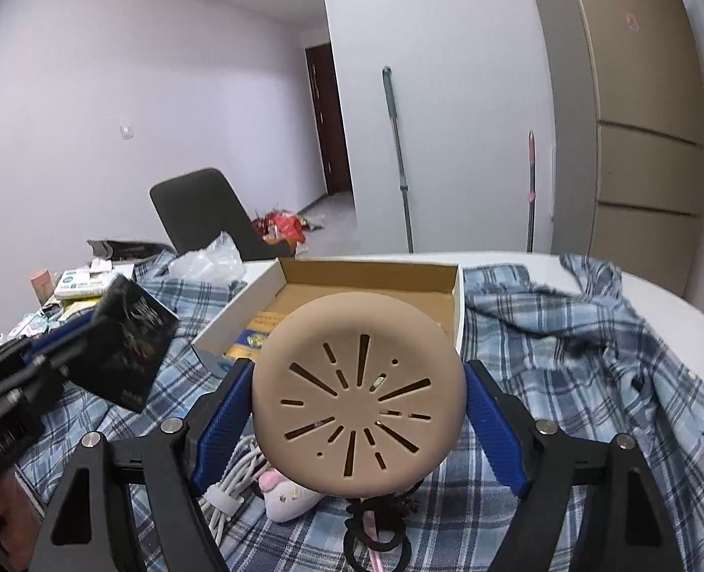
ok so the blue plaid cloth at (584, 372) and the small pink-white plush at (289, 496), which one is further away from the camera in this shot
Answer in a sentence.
The blue plaid cloth, it's more distant.

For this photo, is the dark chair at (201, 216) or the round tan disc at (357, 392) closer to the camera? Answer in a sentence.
Pretty sure it's the round tan disc.

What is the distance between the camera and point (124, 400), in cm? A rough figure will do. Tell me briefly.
Roughly 12 centimeters from the viewpoint.

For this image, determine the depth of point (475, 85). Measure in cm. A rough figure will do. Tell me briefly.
Roughly 103 centimeters from the viewpoint.

